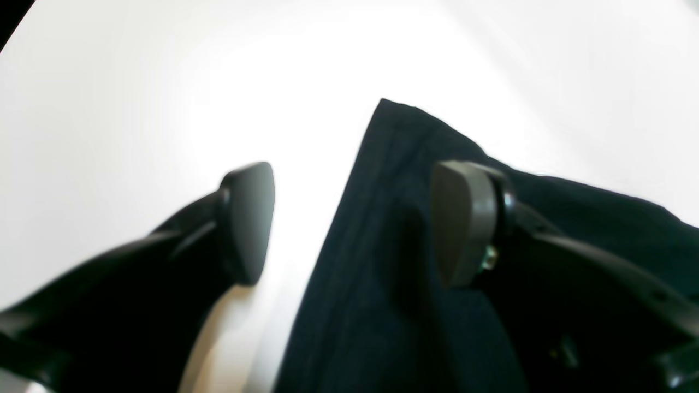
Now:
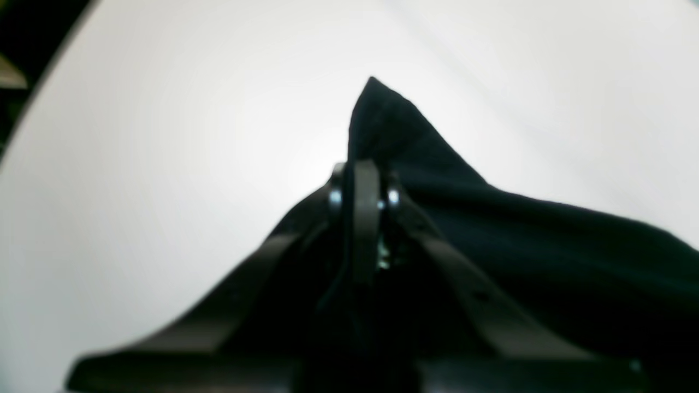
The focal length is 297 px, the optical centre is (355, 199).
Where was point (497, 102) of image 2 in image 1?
[562, 131]
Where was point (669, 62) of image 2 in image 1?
out of view
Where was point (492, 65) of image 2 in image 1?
[556, 84]
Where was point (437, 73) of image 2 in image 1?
[495, 87]
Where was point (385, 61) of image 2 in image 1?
[434, 66]
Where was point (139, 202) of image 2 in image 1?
[101, 236]
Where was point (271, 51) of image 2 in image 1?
[288, 34]
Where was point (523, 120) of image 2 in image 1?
[589, 156]
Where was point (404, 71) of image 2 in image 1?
[456, 80]
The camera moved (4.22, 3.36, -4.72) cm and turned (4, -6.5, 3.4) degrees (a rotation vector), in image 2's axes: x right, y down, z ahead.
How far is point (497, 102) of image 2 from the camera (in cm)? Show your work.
Match in image 1: (562, 131)
Lens distortion: small
With the camera's turn undone = (562, 131) rotated by (-4, 6.5, -3.4) degrees = (608, 133)
Parallax in x = 608 - 497 = 111 px
Pixels from centre = 608 - 355 = 253 px
Depth = (focal length × move right - pixels from centre × move ahead) / parallax = (297 × 4.22 - 253 × (-4.72)) / 111 = (1253.34 - (-1194.16)) / 111 = 2447.5 / 111 = 22.0 cm
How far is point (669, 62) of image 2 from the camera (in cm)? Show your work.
Match in image 1: out of view, so can't triangulate
Estimated depth ≈ 22.8 cm
